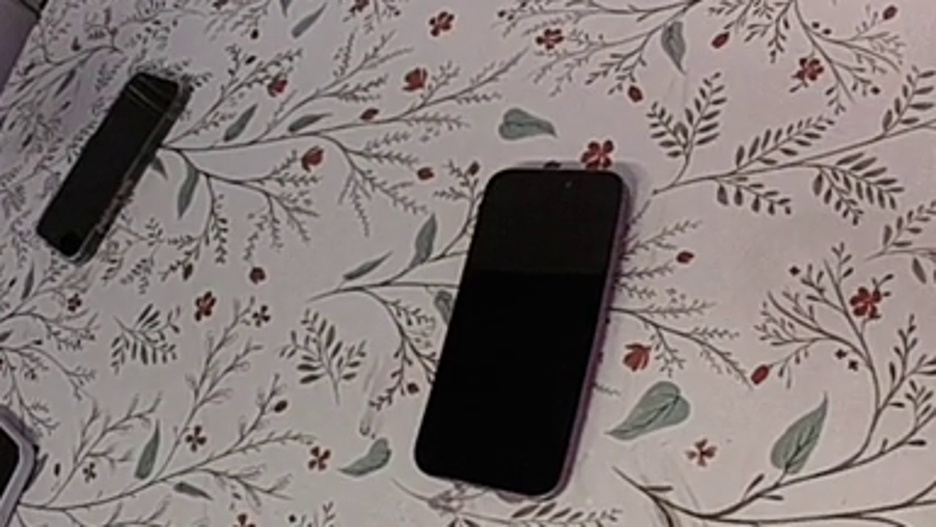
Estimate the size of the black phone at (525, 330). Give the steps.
True span ~ 14.3 cm
Endpoints: (484, 484), (569, 170)
Apparent span = sqrt((569 - 484)**2 + (484 - 170)**2) = 325 px
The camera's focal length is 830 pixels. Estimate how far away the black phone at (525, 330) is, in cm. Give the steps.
Distance from the camera = focal length * true span / apparent span = 830 * 14.3 / 325 = 36.5 cm
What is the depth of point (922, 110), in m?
0.29
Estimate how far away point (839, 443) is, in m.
0.26
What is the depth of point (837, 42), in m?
0.33
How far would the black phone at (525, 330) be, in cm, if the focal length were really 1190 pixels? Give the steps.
Distance from the camera = focal length * true span / apparent span = 1190 * 14.3 / 325 = 52.4 cm
